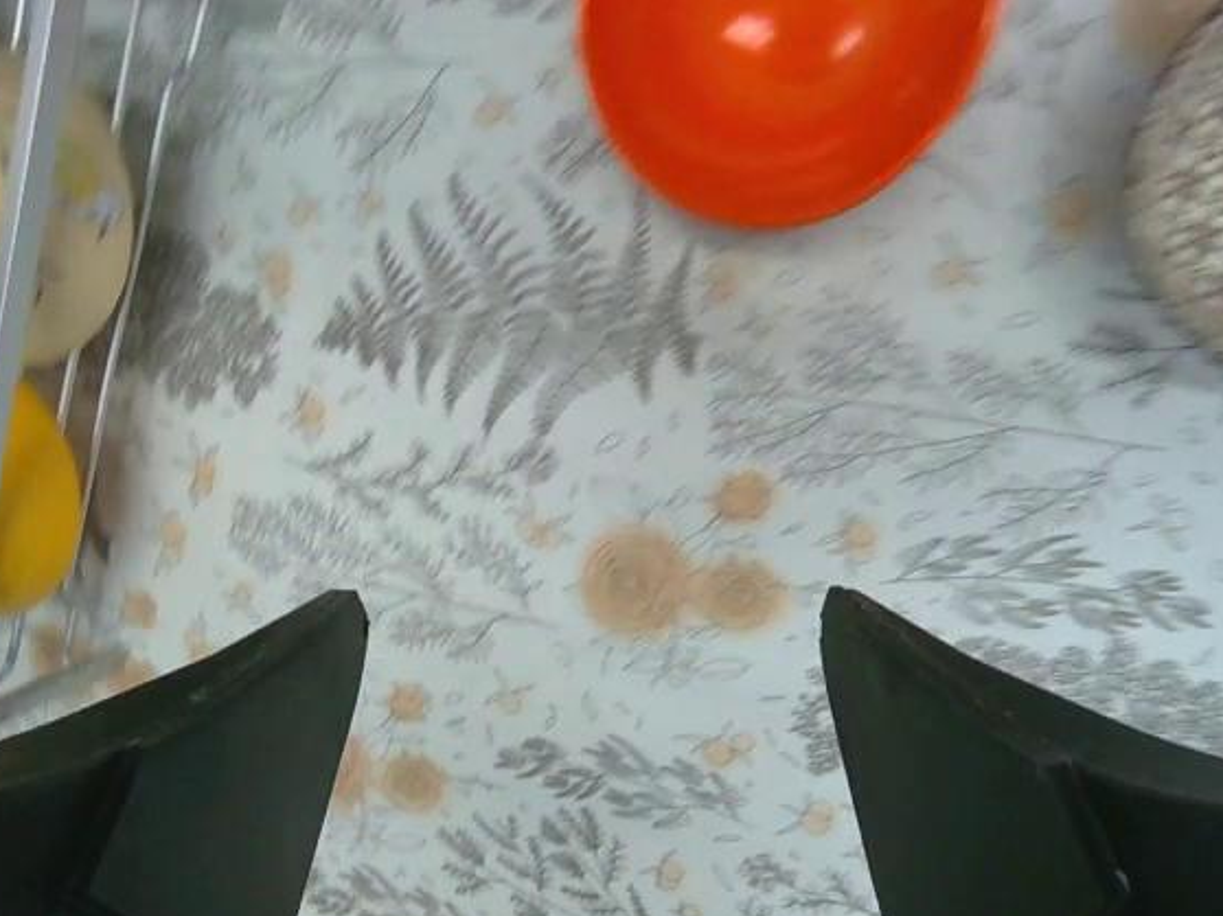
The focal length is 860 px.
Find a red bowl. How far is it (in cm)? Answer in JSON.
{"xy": [770, 93], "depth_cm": 28.6}
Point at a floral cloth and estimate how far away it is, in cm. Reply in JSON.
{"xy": [590, 432], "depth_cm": 33.5}
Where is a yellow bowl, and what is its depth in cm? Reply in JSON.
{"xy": [40, 487], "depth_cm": 32.3}
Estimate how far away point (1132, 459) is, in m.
0.29
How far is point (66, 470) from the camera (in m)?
0.33
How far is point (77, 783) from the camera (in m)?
0.07
